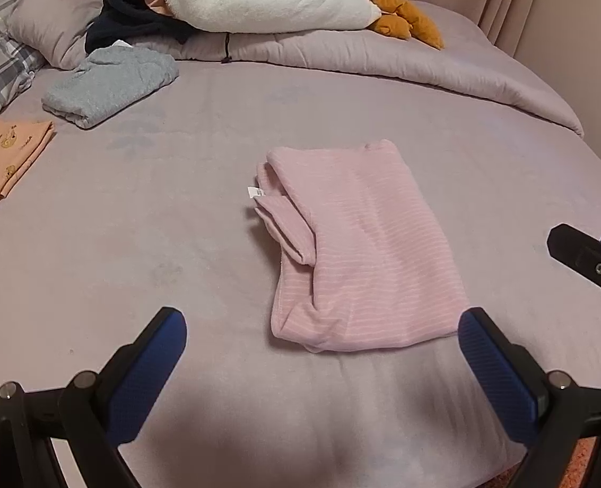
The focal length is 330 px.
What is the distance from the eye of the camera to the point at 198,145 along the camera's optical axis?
42.2 centimetres

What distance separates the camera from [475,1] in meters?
1.095

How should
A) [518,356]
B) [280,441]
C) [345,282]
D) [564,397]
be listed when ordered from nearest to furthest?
1. [564,397]
2. [518,356]
3. [280,441]
4. [345,282]

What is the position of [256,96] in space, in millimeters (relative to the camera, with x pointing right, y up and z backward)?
(-81, 258, -529)

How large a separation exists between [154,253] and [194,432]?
0.176 metres

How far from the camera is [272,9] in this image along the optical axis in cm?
51.6

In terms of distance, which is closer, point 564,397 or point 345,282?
point 564,397

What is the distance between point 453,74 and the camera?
644 mm

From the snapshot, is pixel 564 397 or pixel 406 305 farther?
pixel 406 305

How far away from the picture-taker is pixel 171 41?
56.1 cm

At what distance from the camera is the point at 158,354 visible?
0.093 metres

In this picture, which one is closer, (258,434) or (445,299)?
(258,434)

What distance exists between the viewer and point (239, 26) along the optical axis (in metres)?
0.540

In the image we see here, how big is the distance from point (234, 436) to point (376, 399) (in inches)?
4.60

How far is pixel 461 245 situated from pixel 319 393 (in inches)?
9.75

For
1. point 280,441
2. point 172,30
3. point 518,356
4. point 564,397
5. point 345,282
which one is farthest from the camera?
point 172,30

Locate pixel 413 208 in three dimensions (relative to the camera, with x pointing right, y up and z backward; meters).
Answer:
(0.121, 0.037, -0.334)

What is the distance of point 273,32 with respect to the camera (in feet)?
1.907

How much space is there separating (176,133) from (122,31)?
35.3 centimetres

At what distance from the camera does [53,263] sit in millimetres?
275

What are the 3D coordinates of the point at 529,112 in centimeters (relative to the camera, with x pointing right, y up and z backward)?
(67.0, 37.8, -72.6)

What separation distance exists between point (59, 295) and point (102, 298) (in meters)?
0.053

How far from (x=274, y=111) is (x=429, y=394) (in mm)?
460
